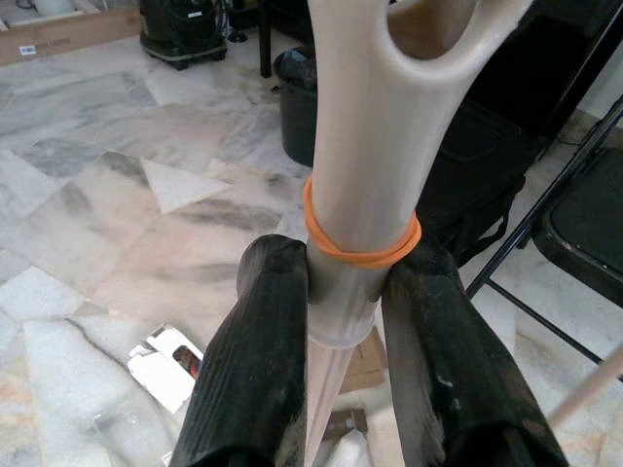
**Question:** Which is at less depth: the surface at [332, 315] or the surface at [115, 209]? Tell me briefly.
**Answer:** The closer one is the surface at [332, 315].

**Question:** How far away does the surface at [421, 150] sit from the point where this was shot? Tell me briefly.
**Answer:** I'd say 2.6 in.

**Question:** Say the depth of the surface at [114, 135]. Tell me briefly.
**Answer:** Around 51.0 in.

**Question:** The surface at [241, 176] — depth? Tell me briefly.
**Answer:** About 47.4 in from the camera.

